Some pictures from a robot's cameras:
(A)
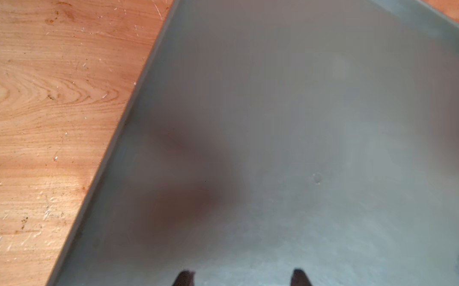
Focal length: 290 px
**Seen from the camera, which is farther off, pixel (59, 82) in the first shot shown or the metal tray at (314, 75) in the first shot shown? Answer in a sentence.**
Seen from the camera, of pixel (59, 82) in the first shot shown and the metal tray at (314, 75) in the first shot shown the further one is pixel (59, 82) in the first shot shown.

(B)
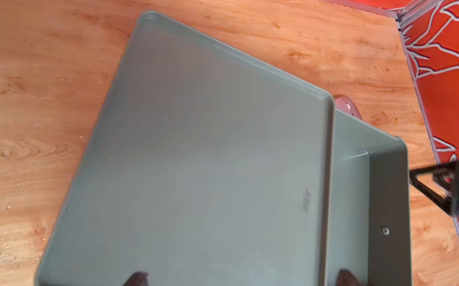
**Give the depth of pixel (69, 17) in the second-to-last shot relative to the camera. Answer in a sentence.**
Relative to the camera, pixel (69, 17) in the second-to-last shot sits at a depth of 30.2 cm.

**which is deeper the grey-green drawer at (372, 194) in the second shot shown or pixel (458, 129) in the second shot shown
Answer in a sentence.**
Measured from the camera, the farther of the grey-green drawer at (372, 194) in the second shot shown and pixel (458, 129) in the second shot shown is pixel (458, 129) in the second shot shown.

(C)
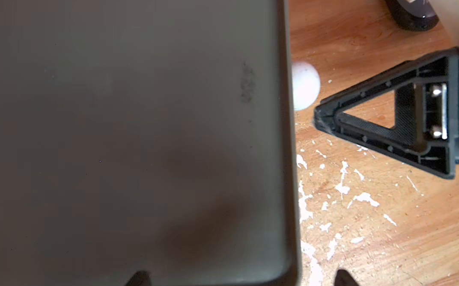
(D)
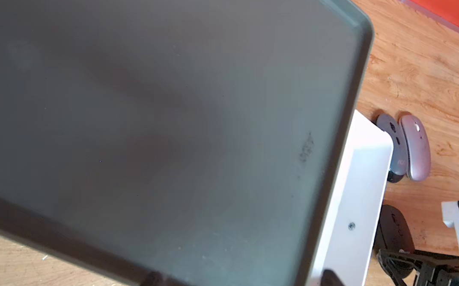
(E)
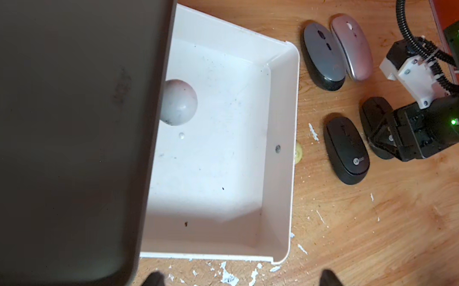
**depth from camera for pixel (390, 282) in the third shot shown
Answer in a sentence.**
Pixel (390, 282) in the third shot shown appears at a camera distance of 34.6 cm.

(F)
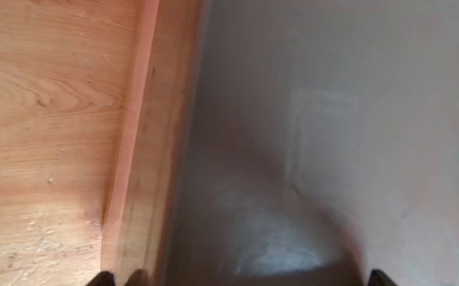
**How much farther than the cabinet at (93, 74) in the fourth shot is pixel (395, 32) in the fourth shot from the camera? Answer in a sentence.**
The distance from the camera to pixel (395, 32) in the fourth shot exceeds that to the cabinet at (93, 74) in the fourth shot by 41.7 cm.

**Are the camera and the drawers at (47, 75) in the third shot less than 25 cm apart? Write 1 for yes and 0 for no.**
1

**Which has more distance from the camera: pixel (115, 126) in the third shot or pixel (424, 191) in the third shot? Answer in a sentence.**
Given pixel (424, 191) in the third shot and pixel (115, 126) in the third shot, the farther one from the lens is pixel (424, 191) in the third shot.

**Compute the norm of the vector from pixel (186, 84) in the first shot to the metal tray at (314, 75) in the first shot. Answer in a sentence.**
Going straight from pixel (186, 84) in the first shot to the metal tray at (314, 75) in the first shot covers 6.1 cm.

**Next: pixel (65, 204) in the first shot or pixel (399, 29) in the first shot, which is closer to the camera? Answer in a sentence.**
Of the two, pixel (65, 204) in the first shot and pixel (399, 29) in the first shot, the one nearest the camera is pixel (399, 29) in the first shot.

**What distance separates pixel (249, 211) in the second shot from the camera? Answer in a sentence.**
Pixel (249, 211) in the second shot sits 23.2 cm from the camera.

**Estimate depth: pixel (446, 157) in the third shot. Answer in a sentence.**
The distance between the lens and pixel (446, 157) in the third shot is 17.8 cm.

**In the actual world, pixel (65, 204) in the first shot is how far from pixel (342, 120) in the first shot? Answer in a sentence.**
The distance of pixel (65, 204) in the first shot from pixel (342, 120) in the first shot is about 28.0 cm.

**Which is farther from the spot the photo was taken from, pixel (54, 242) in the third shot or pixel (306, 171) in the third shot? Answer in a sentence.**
Of pixel (54, 242) in the third shot and pixel (306, 171) in the third shot, the more distant from the viewpoint is pixel (306, 171) in the third shot.

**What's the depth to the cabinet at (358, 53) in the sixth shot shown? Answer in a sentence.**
Along the camera's viewing axis, the cabinet at (358, 53) in the sixth shot shown is 8.9 cm out.

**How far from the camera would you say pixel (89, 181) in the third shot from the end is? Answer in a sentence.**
From the look of it, pixel (89, 181) in the third shot from the end is 12.6 cm from the camera.

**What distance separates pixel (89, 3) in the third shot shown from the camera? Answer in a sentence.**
The camera sees pixel (89, 3) in the third shot shown at a depth of 13.0 cm.

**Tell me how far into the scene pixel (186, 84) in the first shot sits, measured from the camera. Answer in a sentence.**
The scene depth at pixel (186, 84) in the first shot is 12.0 cm.

